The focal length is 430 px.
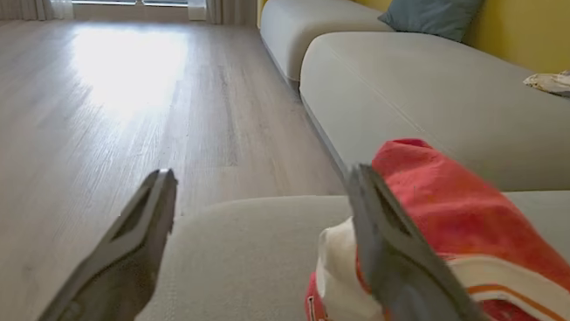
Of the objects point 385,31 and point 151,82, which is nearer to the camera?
point 385,31

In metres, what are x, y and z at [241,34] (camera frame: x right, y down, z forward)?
(-0.314, -0.902, 3.033)

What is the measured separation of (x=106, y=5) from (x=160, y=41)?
99.2 centimetres

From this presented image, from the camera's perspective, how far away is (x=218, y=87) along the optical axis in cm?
197.5

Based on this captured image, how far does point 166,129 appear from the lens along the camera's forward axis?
5.100 feet

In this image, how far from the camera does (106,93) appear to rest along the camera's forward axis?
1.837m

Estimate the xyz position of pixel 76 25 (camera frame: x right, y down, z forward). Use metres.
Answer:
(-1.560, -0.997, 3.054)

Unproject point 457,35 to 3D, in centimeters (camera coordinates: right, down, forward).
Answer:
(58.3, -42.1, 145.6)

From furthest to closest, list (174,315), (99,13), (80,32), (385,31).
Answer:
(99,13) > (80,32) > (385,31) > (174,315)

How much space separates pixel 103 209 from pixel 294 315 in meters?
0.870

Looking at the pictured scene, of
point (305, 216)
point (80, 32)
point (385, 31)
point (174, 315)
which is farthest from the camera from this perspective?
point (80, 32)

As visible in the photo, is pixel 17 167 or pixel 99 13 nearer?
pixel 17 167

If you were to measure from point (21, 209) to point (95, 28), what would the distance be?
7.528 ft

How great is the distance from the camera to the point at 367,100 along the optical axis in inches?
40.01

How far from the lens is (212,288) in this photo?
0.409 meters

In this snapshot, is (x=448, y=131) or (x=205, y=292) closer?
(x=205, y=292)

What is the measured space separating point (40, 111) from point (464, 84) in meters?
1.499

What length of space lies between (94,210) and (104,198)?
0.058 meters

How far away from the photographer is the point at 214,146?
1447mm

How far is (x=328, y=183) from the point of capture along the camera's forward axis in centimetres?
128.2

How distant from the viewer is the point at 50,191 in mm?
1148

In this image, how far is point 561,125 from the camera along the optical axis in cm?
78.7

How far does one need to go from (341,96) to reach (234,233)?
782 millimetres
